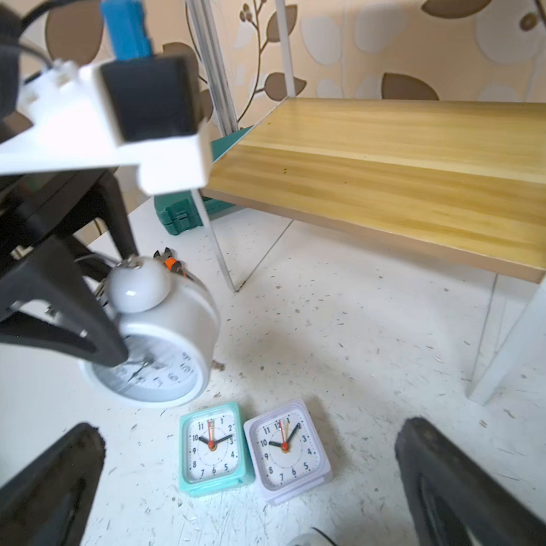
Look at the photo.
If a function returns true when its first argument is nearer the camera, does `check(the white twin-bell clock at <178, 326>, the mint-green square clock at <211, 449>)` return true?
yes
If the items were numbered upward starting from the bottom of the picture, which of the mint-green square clock at <211, 449> or the white twin-bell clock at <178, 326> gets the larger number?
the white twin-bell clock
If the white twin-bell clock at <178, 326> is ranked as more distant from the camera than the mint-green square clock at <211, 449>, is that ranking correct or wrong?
wrong
